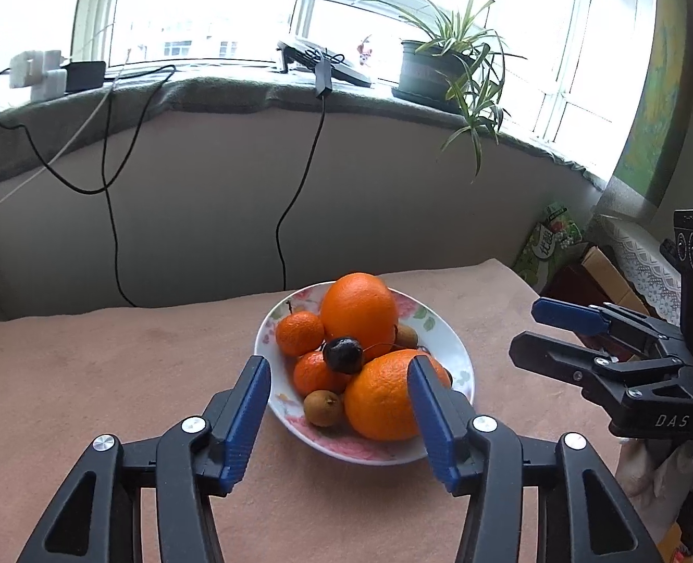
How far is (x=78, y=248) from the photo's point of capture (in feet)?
1.02

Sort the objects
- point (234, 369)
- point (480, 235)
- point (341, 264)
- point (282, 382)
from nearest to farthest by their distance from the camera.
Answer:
point (282, 382) < point (234, 369) < point (341, 264) < point (480, 235)

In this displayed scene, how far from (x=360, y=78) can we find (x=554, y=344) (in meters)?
0.68

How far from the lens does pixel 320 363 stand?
219 millimetres

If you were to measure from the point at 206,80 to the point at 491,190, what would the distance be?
559 mm

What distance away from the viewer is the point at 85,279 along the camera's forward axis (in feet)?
1.11

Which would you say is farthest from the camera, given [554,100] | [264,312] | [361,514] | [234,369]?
[554,100]

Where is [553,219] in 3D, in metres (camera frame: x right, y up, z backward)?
(0.559, 0.167, -0.721)

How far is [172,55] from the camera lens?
0.77m

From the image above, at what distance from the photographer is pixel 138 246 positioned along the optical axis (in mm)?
354

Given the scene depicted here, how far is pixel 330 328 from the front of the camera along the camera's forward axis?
0.24m

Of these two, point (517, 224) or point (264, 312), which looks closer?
point (264, 312)

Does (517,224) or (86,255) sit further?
(517,224)

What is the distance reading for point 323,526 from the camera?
162mm

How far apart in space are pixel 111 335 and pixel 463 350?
321 millimetres

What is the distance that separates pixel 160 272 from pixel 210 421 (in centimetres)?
39.0

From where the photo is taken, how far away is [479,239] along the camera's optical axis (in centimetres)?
67.9

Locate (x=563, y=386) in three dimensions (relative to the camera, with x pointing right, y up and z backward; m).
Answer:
(0.251, -0.121, -0.293)

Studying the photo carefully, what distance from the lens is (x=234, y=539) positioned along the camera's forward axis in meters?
0.14

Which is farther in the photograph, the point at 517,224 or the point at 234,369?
the point at 517,224

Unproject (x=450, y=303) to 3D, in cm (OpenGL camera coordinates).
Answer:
(12.7, -2.7, -37.5)

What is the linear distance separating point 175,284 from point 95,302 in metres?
0.14

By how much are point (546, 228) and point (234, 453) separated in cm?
89.2
